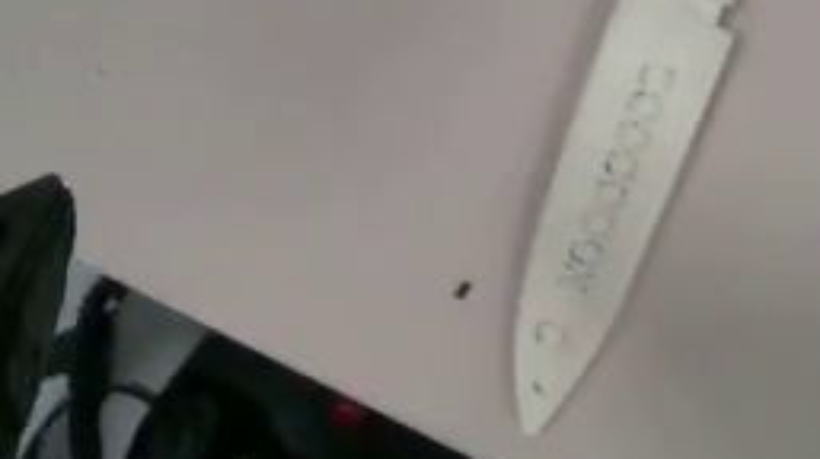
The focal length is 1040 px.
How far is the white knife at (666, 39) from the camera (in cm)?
23.9
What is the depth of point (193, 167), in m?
0.28
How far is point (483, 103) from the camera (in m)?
0.26
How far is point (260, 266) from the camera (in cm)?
27.7
